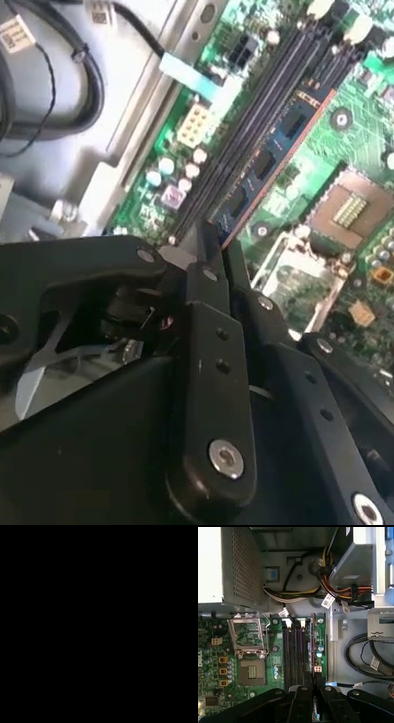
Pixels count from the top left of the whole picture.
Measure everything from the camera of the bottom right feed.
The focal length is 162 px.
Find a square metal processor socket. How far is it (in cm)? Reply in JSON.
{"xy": [250, 671], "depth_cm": 25.9}
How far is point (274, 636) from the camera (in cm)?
25.7
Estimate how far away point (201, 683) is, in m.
0.260
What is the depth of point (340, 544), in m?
0.151
